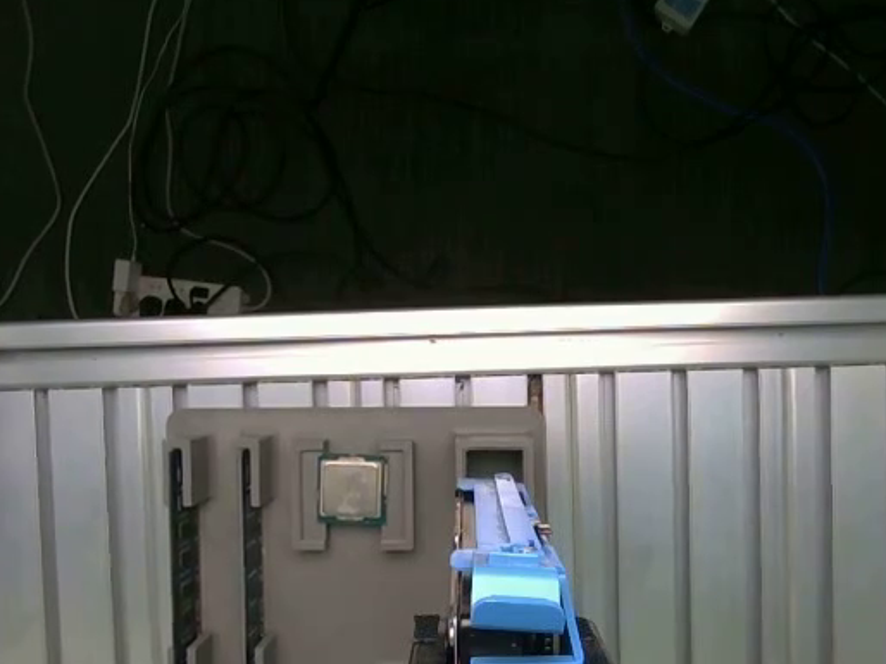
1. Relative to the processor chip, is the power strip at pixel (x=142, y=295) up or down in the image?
Up.
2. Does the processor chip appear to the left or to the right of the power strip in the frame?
Right.
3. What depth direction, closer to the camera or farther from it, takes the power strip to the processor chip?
Closer.
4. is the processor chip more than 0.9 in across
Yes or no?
Yes.
